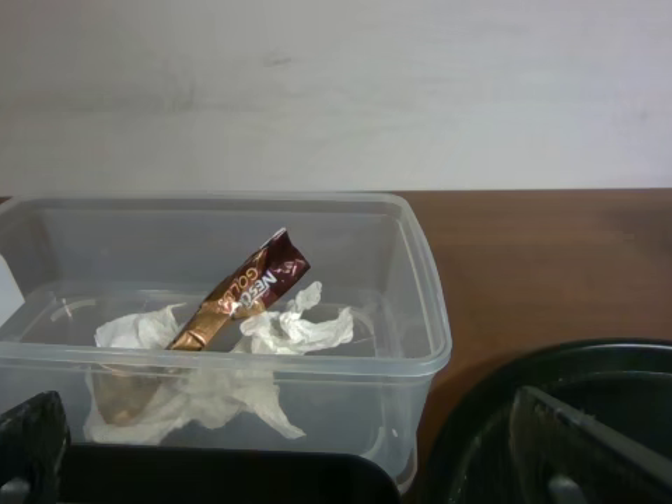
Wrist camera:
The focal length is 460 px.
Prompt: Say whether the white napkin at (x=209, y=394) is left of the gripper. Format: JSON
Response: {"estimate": true}

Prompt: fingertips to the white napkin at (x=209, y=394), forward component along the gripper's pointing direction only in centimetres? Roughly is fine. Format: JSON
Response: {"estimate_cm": 11}

